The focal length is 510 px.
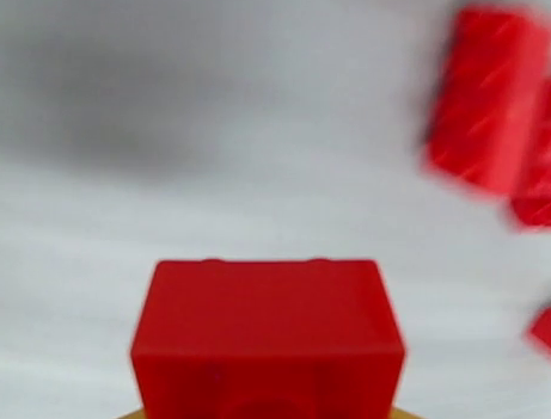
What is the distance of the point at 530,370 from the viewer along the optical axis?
0.26 meters

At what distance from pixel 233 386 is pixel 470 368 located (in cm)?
21.6

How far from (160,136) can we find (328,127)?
54 mm

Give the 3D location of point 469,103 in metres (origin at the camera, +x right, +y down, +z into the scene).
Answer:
(0.064, -0.034, 0.153)

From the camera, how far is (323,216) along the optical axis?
173 millimetres

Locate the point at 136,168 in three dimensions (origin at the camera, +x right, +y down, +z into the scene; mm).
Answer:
(-41, -12, 146)

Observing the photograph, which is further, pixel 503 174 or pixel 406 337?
pixel 406 337

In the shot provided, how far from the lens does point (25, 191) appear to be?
136 mm

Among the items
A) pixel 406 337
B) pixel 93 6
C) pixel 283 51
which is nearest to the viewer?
pixel 93 6

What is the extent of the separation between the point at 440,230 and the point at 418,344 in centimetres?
5.5

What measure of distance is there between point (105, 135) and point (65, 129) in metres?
0.01

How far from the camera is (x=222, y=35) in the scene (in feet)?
0.46

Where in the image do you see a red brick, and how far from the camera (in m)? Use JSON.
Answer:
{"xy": [269, 375], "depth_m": 0.055}

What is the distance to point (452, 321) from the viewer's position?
0.21 m

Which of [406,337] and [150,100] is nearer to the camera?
[150,100]

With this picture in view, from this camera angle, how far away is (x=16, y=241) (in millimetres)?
140

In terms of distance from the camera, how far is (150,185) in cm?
14.9

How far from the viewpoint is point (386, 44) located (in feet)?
0.52
